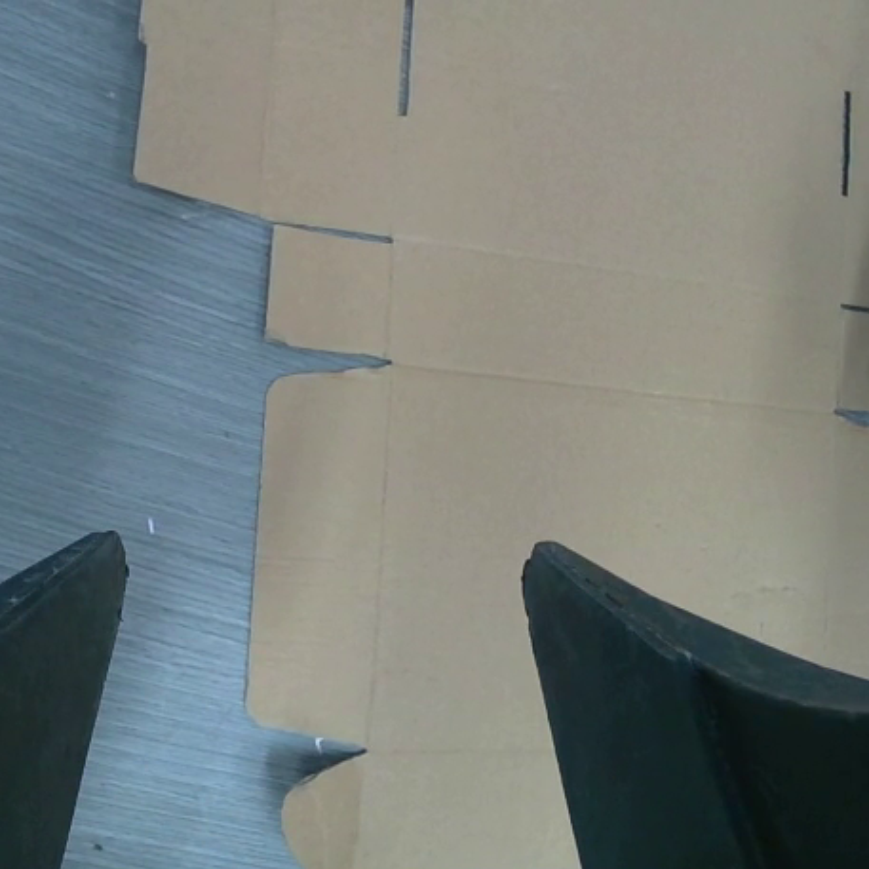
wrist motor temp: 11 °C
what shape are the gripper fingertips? They taper to a narrow, blunt tip.
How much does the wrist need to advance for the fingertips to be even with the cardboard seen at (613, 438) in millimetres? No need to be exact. approx. 165 millimeters
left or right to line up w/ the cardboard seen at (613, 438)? right
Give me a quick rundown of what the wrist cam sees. A flattened brown cardboard box with flaps, creases and slots lies on a grey, streaky surface. Two dark gripper fingers stick in from the lower left and lower right. A few tiny bits of debris are scattered on the grey surface.
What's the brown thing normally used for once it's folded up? It's normally used as a box for packing, storing or shipping things.
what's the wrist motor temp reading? 11 °C
